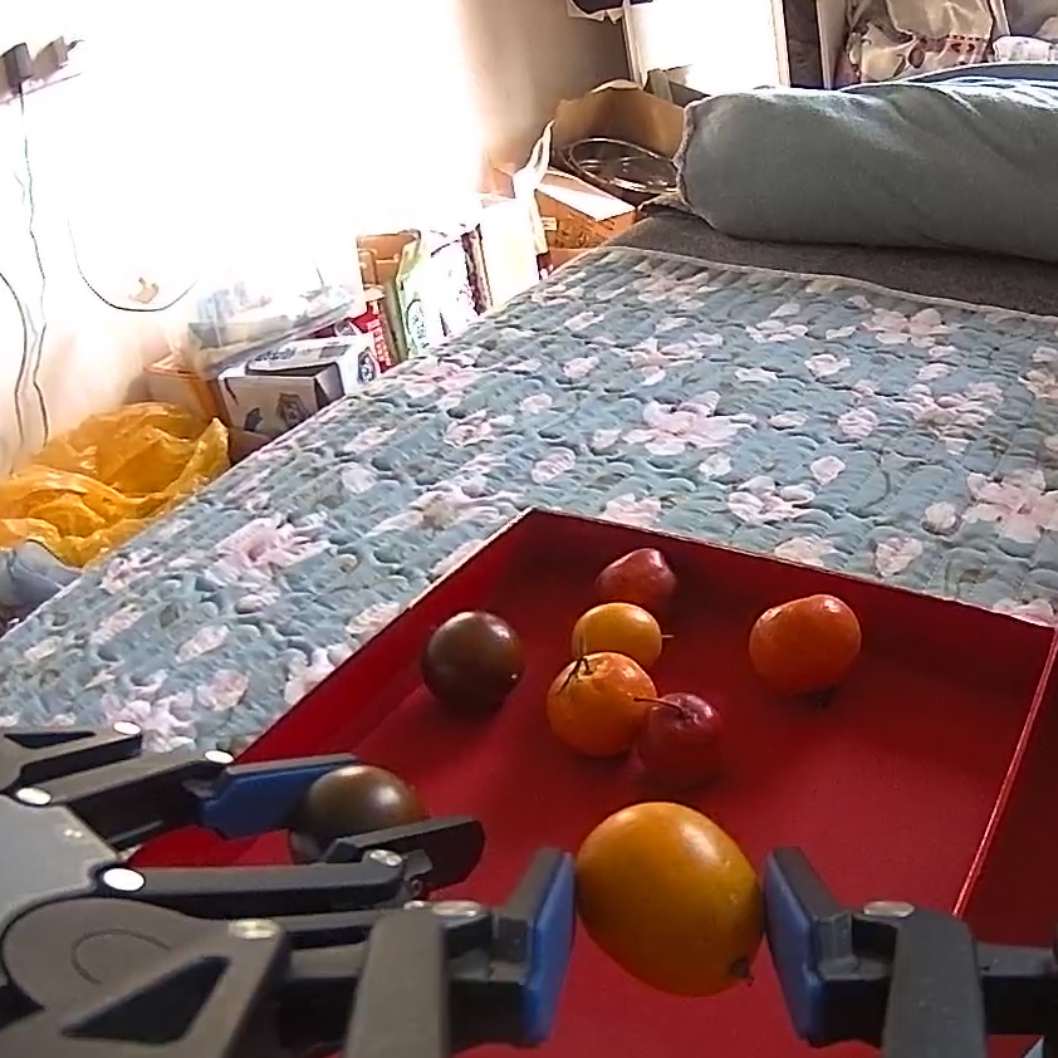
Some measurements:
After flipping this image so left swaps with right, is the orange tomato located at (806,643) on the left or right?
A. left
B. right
A
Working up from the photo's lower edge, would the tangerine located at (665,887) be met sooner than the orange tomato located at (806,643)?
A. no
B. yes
B
